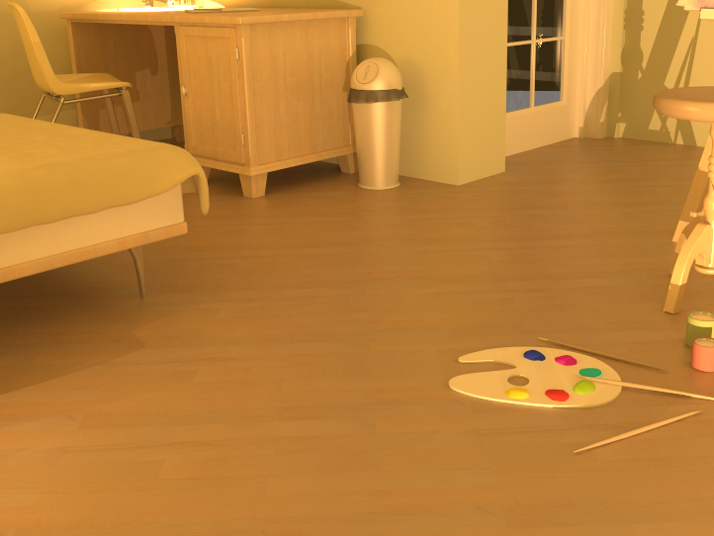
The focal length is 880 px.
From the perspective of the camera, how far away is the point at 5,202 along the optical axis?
6.75 feet

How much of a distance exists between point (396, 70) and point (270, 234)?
0.95 metres

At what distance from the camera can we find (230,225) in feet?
10.5

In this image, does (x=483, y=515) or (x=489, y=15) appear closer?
(x=483, y=515)

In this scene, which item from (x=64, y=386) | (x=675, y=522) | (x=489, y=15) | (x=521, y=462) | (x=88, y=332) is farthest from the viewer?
(x=489, y=15)

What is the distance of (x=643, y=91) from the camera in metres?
4.46

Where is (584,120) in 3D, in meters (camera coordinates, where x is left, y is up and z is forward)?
(-1.22, 0.79, 4.61)

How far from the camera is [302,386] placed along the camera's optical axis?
1.94 metres

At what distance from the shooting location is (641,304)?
2.33 metres

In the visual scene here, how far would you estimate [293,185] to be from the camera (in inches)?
148

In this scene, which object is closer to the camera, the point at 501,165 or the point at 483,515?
the point at 483,515

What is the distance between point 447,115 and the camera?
11.9 ft

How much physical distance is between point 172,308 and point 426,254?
833 millimetres

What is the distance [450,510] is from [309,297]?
42.4 inches

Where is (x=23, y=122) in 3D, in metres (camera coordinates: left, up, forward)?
(1.09, 0.48, 2.88)

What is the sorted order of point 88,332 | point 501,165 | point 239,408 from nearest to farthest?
point 239,408, point 88,332, point 501,165

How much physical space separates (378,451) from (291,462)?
0.16m

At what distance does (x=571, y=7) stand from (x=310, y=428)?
3306mm

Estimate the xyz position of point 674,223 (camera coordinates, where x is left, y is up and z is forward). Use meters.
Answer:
(-1.12, 0.16, 3.05)

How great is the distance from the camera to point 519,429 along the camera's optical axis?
1.73 meters

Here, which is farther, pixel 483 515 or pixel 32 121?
pixel 32 121

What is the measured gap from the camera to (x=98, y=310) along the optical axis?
7.95 ft

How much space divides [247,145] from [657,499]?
2.40m
